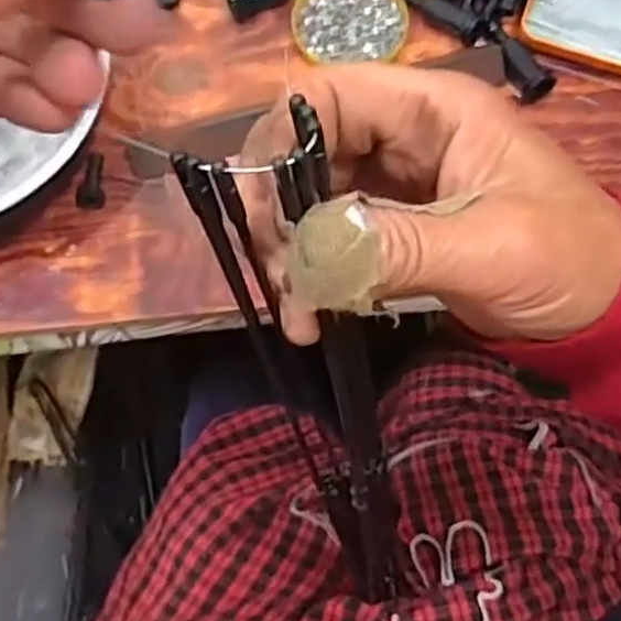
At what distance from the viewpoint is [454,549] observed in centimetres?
55.7

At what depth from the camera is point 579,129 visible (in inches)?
20.03

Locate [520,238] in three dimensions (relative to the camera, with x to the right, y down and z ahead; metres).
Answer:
(0.052, -0.018, 0.180)

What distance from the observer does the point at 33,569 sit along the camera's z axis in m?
1.161

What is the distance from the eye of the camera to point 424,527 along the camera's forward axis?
57.8 centimetres

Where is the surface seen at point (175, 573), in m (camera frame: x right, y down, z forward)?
(-0.101, 0.198, 0.586)

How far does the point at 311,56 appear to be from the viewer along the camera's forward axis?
0.533 m

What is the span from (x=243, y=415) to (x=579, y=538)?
0.293 metres

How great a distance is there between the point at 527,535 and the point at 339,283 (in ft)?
1.491

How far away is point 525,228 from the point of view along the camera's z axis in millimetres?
182

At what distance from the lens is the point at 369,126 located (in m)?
0.191

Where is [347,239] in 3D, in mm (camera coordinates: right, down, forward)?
(9, -16, 167)

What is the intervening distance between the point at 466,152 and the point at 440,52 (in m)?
0.370

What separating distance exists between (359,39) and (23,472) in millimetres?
914

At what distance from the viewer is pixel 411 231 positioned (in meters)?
0.183

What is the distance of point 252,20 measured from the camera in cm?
55.0
